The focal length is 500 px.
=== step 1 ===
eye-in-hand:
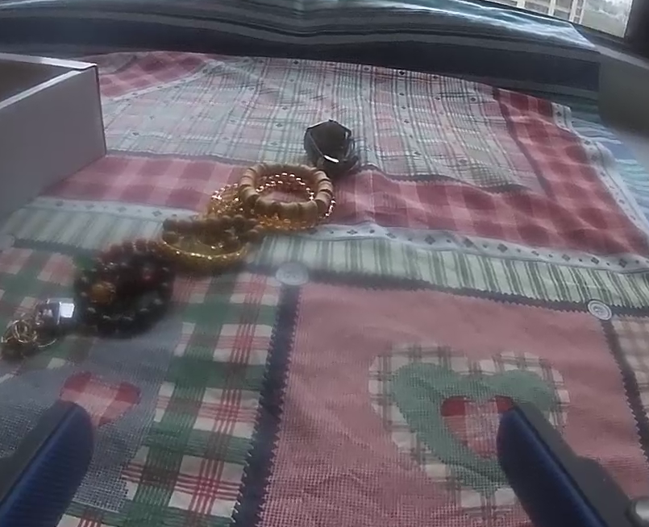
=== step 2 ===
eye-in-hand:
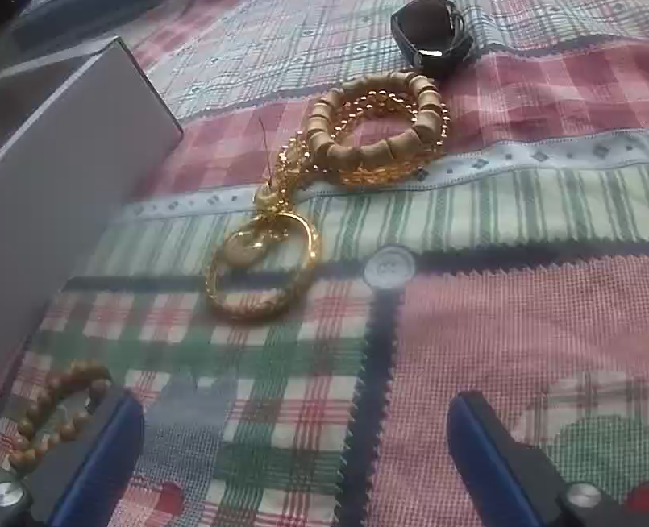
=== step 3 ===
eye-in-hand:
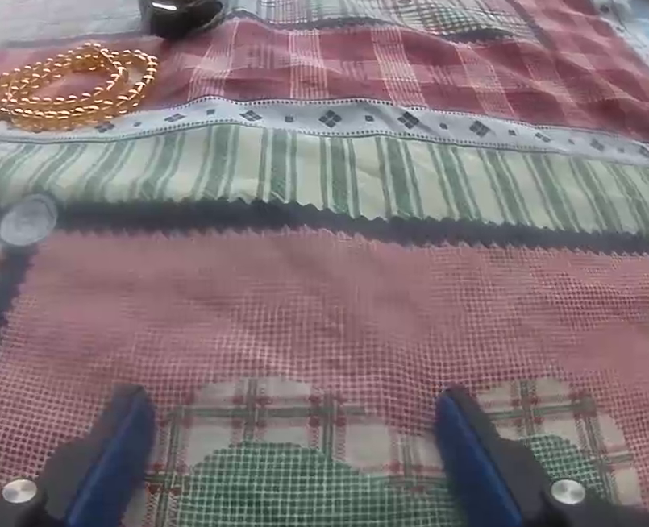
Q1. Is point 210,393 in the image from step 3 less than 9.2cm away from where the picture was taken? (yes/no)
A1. no

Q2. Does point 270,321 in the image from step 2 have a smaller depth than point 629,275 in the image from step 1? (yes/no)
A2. yes

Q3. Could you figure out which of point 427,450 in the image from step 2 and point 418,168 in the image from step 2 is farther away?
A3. point 418,168 in the image from step 2

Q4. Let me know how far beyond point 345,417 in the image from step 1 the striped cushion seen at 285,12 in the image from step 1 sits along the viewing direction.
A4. 43.0cm

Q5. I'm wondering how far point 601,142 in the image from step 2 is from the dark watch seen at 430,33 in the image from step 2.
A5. 13.9cm

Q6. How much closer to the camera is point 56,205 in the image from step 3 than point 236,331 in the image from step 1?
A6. 14.7cm

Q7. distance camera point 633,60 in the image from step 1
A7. 71.2cm

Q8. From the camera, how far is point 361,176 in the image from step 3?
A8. 17.4cm

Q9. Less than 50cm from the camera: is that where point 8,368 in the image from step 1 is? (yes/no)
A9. yes

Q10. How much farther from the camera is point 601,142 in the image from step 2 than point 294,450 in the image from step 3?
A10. 11.0cm

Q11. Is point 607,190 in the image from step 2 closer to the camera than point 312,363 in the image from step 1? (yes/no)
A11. yes

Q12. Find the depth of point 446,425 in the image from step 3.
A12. 10.6cm

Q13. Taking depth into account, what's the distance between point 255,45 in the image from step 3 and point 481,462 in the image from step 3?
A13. 22.1cm

